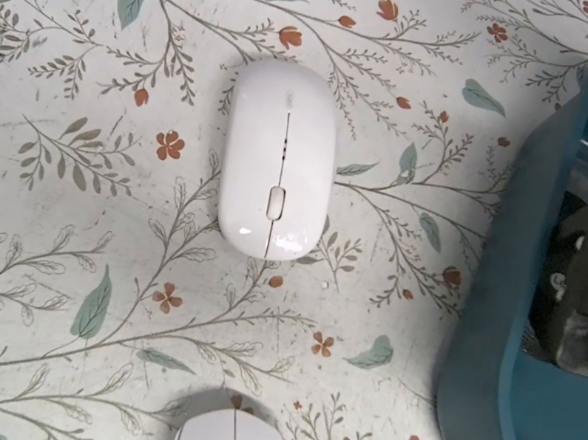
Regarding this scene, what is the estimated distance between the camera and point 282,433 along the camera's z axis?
0.243 meters

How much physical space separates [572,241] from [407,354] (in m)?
0.093

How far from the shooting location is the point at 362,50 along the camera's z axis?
0.327 metres

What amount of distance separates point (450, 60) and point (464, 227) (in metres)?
0.108

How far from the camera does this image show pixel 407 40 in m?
0.341

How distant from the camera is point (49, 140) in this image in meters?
0.246

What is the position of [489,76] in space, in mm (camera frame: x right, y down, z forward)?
(124, -88, 353)

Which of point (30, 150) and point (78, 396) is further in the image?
point (30, 150)

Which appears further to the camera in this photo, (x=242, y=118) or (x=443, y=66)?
(x=443, y=66)

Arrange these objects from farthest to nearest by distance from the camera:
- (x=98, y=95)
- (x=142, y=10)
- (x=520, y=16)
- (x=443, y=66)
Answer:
1. (x=520, y=16)
2. (x=443, y=66)
3. (x=142, y=10)
4. (x=98, y=95)

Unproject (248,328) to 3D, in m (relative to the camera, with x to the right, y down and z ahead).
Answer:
(-0.025, 0.052, 0.252)

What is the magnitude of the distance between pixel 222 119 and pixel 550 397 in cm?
22.9

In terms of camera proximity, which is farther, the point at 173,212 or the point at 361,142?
the point at 361,142

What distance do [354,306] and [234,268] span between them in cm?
6.8

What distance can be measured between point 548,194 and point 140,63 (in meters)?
0.218

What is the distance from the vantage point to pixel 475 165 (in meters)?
0.328

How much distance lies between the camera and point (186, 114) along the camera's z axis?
0.276 metres

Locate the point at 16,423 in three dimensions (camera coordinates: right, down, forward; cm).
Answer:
(-12.4, 8.5, 20.5)

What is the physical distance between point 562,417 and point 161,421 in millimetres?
214

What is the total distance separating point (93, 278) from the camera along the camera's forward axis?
23.4 cm

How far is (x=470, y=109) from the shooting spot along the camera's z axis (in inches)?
13.35

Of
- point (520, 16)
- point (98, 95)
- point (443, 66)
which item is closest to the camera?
point (98, 95)

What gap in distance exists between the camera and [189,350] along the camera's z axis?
239mm
